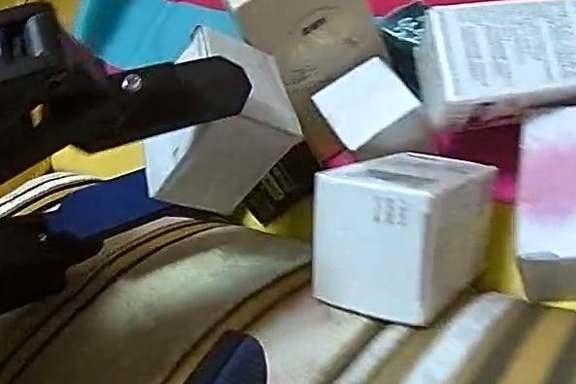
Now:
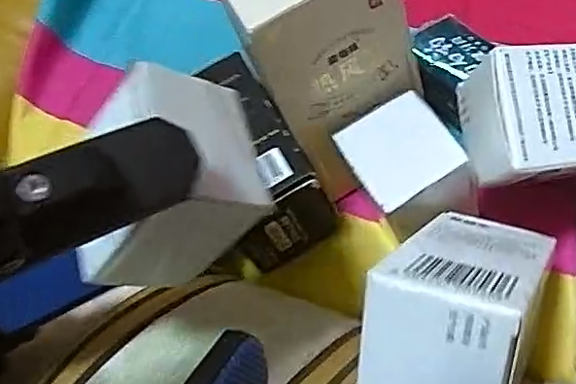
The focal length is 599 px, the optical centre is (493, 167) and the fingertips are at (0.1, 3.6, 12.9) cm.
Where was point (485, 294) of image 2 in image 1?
[405, 185]
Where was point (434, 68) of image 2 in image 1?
[401, 42]
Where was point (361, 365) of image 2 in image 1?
[314, 259]
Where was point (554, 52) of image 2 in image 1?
[482, 9]
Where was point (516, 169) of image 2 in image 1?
[451, 104]
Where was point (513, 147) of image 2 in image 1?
[447, 84]
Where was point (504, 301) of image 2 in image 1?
[420, 189]
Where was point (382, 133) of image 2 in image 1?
[348, 88]
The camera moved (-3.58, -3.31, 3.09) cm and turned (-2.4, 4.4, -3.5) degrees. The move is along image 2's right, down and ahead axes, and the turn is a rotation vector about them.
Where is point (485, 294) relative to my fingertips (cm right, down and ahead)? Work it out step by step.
Match in image 1: (405, 185)
Lens distortion: small
With the camera's turn undone = (405, 185) rotated by (2.4, -4.4, 3.5) degrees = (357, 153)
Disparity in y = 153 − 294 = -141 px
Pixels from centre = 153 − 167 = -14 px
Depth = (focal length × move down − pixels from centre × move ahead) ÷ disparity = (599 × (-3.31) − (-14) × 3.09) ÷ (-141) = (-1982.69 − (-43.26)) ÷ (-141) = -1939.43 ÷ (-141) = 13.8 cm
Right of the camera = (x − centre x) × depth ÷ focal length = (485 − 493) × 13.8 ÷ 599 = -0.2 cm
Down from the camera = (y − centre y) × depth ÷ focal length = (294 − 167) × 13.8 ÷ 599 = 2.9 cm
From the fingertips = (right, down, depth) − fingertips = (-0.2, 2.9, 13.8) − (0.1, 3.6, 12.9) = (-0.3, -0.7, 0.9) cm
If I closed now, would that point be between the fingertips? maybe
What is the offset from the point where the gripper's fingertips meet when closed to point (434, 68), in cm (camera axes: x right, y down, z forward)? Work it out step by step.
Match in image 1: (401, 42)
Lens distortion: small
With the camera's turn undone = (401, 42) rotated by (2.4, -4.4, 3.5) degrees = (361, 7)
Disparity in x = 361 − 434 = -73 px
Pixels from centre = 361 − 493 = -132 px
Depth = (focal length × move right − pixels from centre × move ahead) ÷ disparity = (599 × (-3.58) − (-132) × 3.09) ÷ (-73) = (-2144.42 − (-407.88)) ÷ (-73) = -1736.54 ÷ (-73) = 23.8 cm
Right of the camera = (x − centre x) × depth ÷ focal length = (434 − 493) × 23.8 ÷ 599 = -2.3 cm
Down from the camera = (y − centre y) × depth ÷ focal length = (68 − 167) × 23.8 ÷ 599 = -3.9 cm
From the fingertips = (right, down, depth) − fingertips = (-2.3, -3.9, 23.8) − (0.1, 3.6, 12.9) = (-2.4, -7.5, 10.9) cm
If I closed now, would that point be between the fingertips? no
